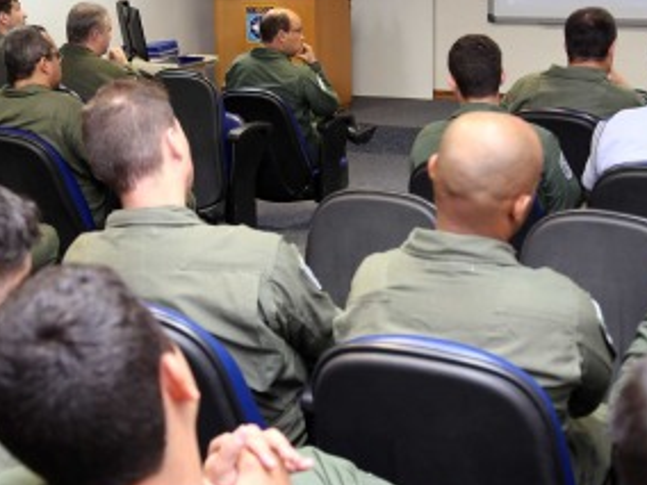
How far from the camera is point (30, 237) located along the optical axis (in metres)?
1.74

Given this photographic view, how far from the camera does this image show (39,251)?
12.3 feet

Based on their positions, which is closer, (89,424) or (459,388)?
(89,424)

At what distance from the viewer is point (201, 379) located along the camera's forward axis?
1.82 meters

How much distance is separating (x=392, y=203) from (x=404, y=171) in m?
4.17

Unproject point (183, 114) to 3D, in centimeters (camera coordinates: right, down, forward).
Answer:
(-66, -60, 507)

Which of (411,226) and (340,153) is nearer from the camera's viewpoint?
(411,226)

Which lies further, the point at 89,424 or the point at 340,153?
the point at 340,153

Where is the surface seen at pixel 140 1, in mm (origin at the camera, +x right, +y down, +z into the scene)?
(-1480, -1948, 8634)

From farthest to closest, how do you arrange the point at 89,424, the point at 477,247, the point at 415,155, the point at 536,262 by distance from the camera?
the point at 415,155, the point at 536,262, the point at 477,247, the point at 89,424

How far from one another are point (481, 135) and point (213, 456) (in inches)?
38.4

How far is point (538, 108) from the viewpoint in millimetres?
4383

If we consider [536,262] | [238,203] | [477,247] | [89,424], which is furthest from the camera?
[238,203]

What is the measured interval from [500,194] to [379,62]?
25.6 ft

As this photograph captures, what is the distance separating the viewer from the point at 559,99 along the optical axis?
4.38 meters

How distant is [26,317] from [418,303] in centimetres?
101

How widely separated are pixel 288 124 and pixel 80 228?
5.01 feet

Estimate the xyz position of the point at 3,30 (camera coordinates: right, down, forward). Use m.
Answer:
(-1.81, -1.20, 6.04)

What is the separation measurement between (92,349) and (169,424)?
0.12 m

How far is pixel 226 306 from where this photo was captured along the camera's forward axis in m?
2.17

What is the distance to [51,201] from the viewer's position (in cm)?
406

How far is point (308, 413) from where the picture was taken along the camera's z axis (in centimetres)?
222

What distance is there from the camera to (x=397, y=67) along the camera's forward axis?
9642 millimetres
